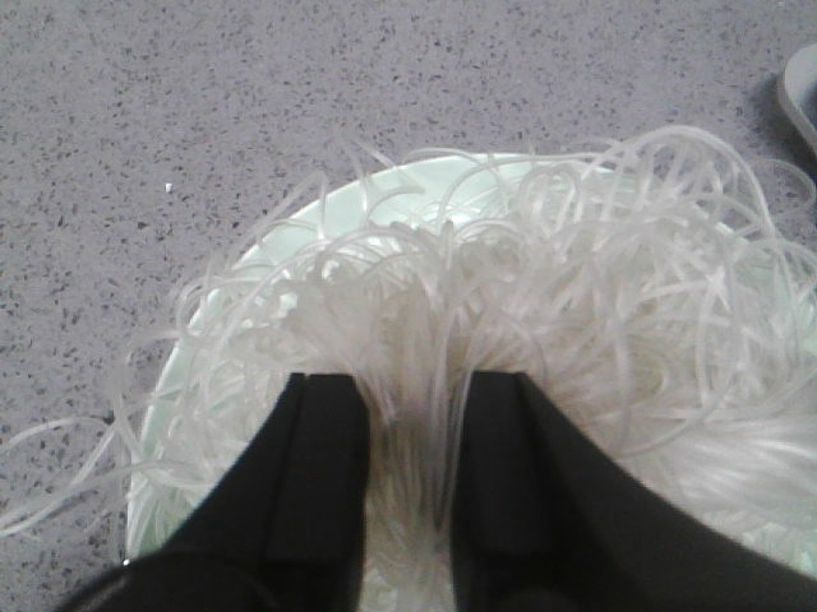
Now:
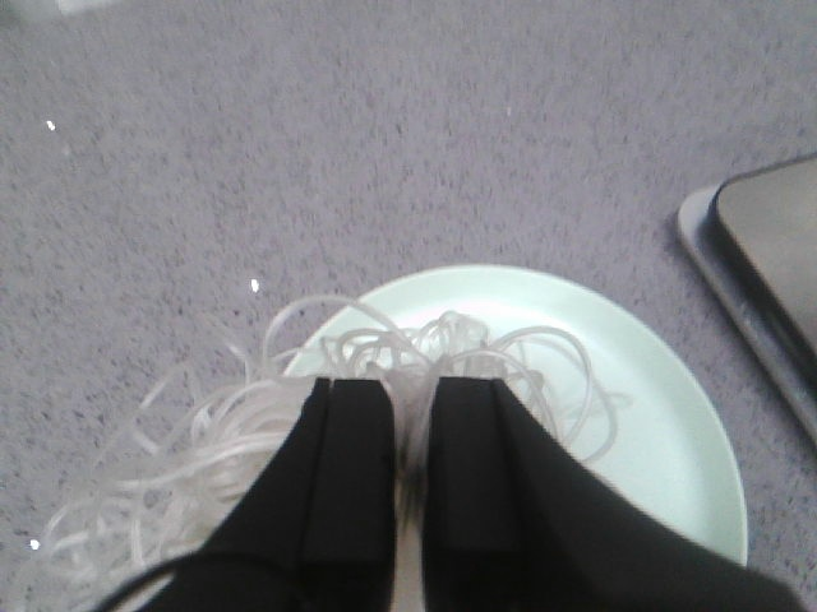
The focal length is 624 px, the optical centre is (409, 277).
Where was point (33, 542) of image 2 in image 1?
out of view
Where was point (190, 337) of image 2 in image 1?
[73, 259]
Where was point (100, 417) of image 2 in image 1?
out of view
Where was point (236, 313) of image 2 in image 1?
[141, 225]
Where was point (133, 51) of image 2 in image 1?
out of view
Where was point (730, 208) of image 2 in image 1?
out of view
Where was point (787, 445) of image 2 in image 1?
out of view
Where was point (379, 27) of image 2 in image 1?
out of view
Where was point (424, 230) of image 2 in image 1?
[411, 108]
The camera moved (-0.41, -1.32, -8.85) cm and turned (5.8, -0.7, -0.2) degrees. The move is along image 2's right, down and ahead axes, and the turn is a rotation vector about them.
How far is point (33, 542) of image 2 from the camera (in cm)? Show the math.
Match in image 1: out of view, so can't triangulate
Depth ≈ 24.8 cm
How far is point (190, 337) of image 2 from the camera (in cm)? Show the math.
Match in image 1: (73, 259)
Lens distortion: small
Without the rotation = (73, 259) rotated by (-5.8, 0.7, 0.2) degrees = (82, 321)
Shift in x = 82 − 190 = -108 px
Pixels from centre = 82 − 409 = -327 px
Depth = (focal length × move right − pixels from centre × move ahead) / shift = (624 × (-0.41) − (-327) × (-8.85)) / (-108) = (-255.84 − 2893.95) / (-108) = -3149.79 / (-108) = 29.2 cm
